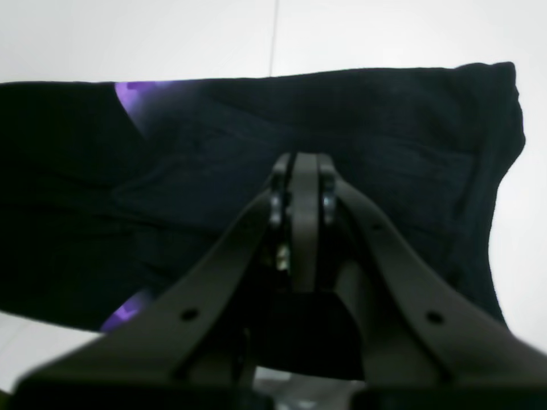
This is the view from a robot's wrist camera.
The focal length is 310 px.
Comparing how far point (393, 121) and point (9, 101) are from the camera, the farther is point (9, 101).
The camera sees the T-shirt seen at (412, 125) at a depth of 182 mm.
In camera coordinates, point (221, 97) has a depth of 201 mm.
